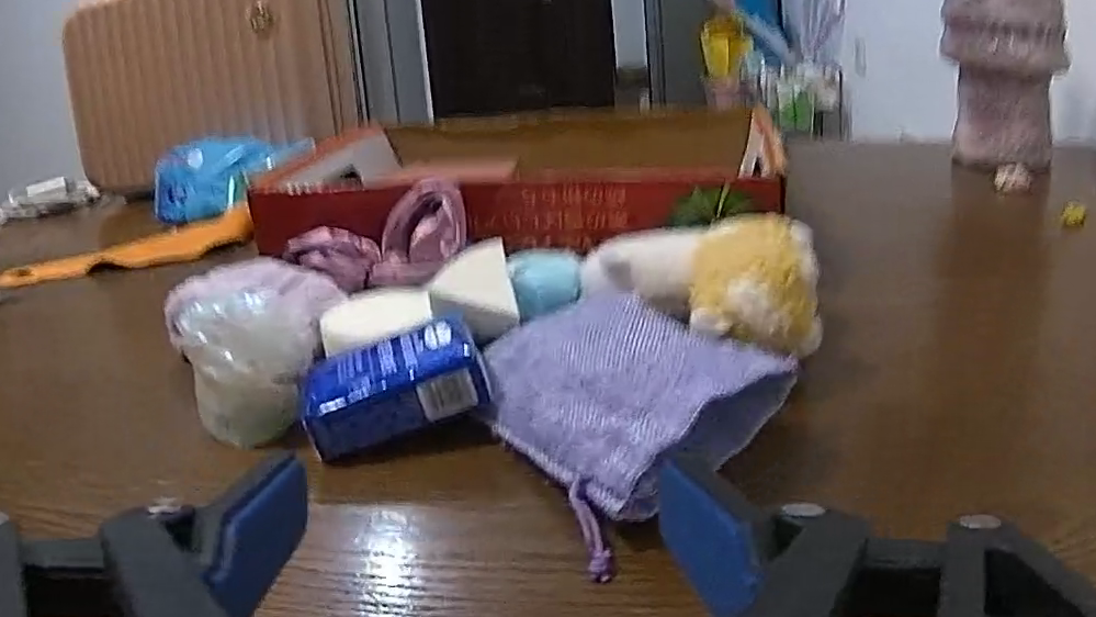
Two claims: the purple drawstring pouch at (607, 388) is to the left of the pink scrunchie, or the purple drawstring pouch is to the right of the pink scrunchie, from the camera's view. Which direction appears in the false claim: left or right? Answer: left
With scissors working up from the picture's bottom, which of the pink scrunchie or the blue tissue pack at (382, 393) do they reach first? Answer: the blue tissue pack
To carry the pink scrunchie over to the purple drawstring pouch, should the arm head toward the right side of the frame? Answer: yes
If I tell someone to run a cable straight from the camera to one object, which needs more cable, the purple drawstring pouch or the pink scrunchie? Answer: the pink scrunchie
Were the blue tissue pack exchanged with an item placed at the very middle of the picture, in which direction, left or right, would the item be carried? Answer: left
